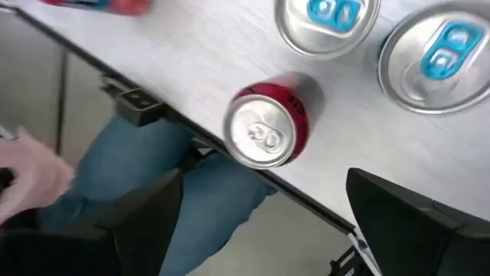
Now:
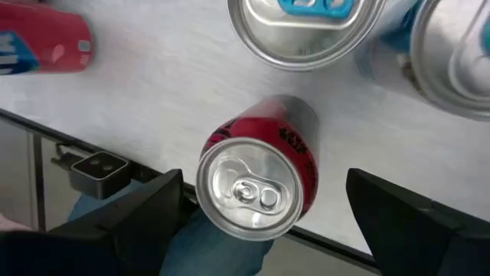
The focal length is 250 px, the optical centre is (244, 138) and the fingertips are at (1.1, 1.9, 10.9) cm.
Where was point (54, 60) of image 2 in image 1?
[121, 4]
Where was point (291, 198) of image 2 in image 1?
[286, 144]
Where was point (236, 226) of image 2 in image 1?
[244, 157]
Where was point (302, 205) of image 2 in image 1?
[293, 150]
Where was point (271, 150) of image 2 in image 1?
[281, 109]
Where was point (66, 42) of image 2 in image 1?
out of view
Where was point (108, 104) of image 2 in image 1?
[153, 50]
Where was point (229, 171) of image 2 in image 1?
[248, 117]
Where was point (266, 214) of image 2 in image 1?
[266, 151]
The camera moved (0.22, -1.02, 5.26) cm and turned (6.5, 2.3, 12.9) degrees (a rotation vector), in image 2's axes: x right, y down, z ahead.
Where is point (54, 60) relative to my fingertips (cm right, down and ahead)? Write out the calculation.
Same point in image 1: (121, 4)
Lens distortion: small
With the camera's turn undone = (121, 4) rotated by (-6.5, -2.3, -12.9) degrees = (91, 66)
Shift in x = 91 - 54 = 37 px
Pixels from centre = 91 - 244 = -153 px
Depth = (focal length × move right - pixels from centre × move ahead) / shift = (250 × 0.22 - (-153) × 5.26) / 37 = (55 - (-804.78)) / 37 = 859.78 / 37 = 23.2 cm
Right of the camera ≈ -17.9 cm
Down from the camera ≈ -7.3 cm
Offset = (right, down, depth) - fingertips = (-17.9, -7.3, 23.2) - (1.1, 1.9, 10.9) = (-19.0, -9.2, 12.3) cm
Between the fingers? no
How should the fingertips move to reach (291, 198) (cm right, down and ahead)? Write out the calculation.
Same point in image 1: (286, 144)
Lens distortion: small
With the camera's turn undone = (286, 144) rotated by (-6.5, -2.3, -12.9) degrees = (280, 164)
Shift in y = 164 - 198 = -34 px
Pixels from centre = 164 - 138 = 26 px
Depth = (focal length × move down - pixels from centre × move ahead) / shift = (250 × (-1.02) - 26 × 5.26) / (-34) = (-255 - 136.76) / (-34) = -391.76 / (-34) = 11.5 cm
Right of the camera = (x - centre x) × depth / focal length = (291 - 244) × 11.5 / 250 = 2.2 cm
Down from the camera = (y - centre y) × depth / focal length = (198 - 138) × 11.5 / 250 = 2.8 cm
Offset = (right, down, depth) - fingertips = (2.2, 2.8, 11.5) - (1.1, 1.9, 10.9) = (1.1, 0.9, 0.6) cm
Between the fingers? maybe
